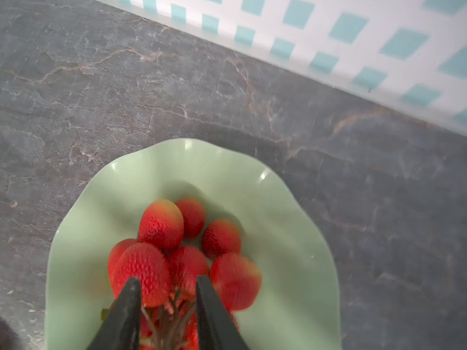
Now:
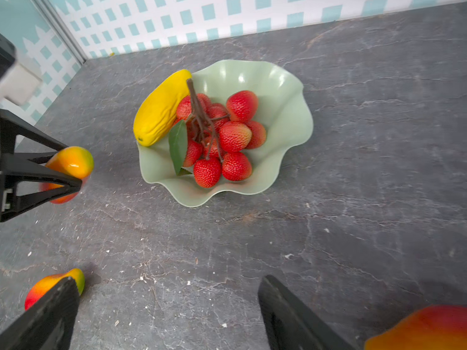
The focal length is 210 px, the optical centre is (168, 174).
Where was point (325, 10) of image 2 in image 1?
[365, 70]
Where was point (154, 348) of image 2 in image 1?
out of view
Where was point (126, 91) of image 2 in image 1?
[58, 77]
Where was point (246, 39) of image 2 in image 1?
[255, 68]
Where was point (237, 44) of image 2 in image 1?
[242, 71]
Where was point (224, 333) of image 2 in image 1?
out of view
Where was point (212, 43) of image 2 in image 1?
[207, 48]
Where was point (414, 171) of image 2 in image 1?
out of view
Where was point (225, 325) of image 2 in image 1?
out of view
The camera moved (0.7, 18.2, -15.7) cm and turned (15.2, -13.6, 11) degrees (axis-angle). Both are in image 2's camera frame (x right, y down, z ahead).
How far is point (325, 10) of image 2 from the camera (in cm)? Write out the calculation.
Match in image 1: (365, 70)
Lens distortion: small, but non-square pixels can throw off triangulation
Depth ≈ 40.0 cm
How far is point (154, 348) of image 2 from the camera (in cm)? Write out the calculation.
Match in image 1: out of view, so can't triangulate
Depth ≈ 23.2 cm
